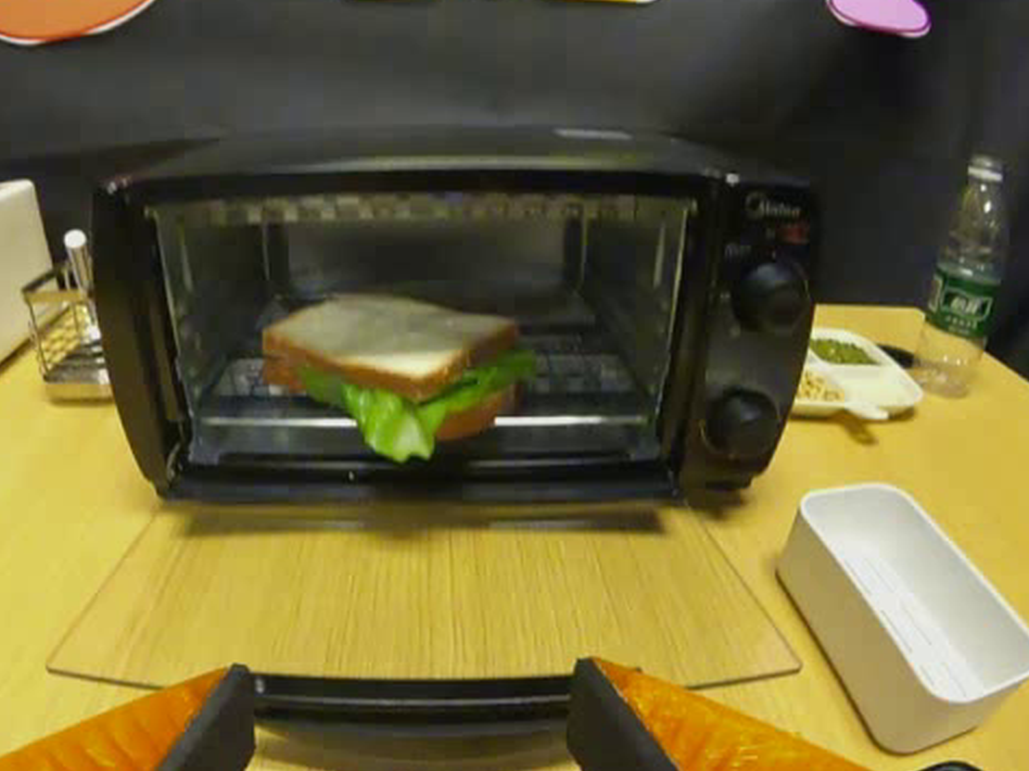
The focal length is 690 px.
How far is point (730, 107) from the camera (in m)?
0.61
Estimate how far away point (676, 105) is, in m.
0.61
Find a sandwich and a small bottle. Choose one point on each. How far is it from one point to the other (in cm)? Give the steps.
Sandwich: pixel (413, 363), depth ≈ 32.4 cm
Small bottle: pixel (973, 250), depth ≈ 38.6 cm
Difference in the image plane ≈ 43.0 cm
Depth difference = 38.6 - 32.4 = 6.2 cm
Distance = √(difference in the image plane² + depth difference²) = √(43.0² + 6.2²) = 43.4 cm
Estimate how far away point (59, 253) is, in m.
0.66
